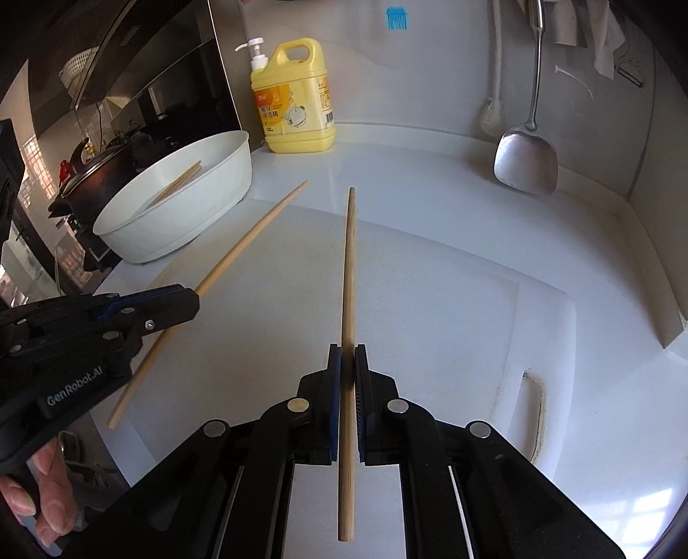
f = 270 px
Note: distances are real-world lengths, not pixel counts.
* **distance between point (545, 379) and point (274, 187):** 38.1cm
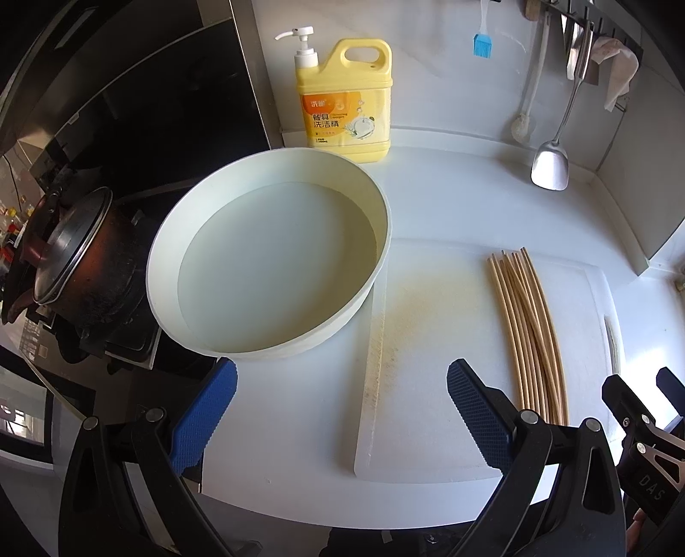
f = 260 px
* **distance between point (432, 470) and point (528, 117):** 57.2cm
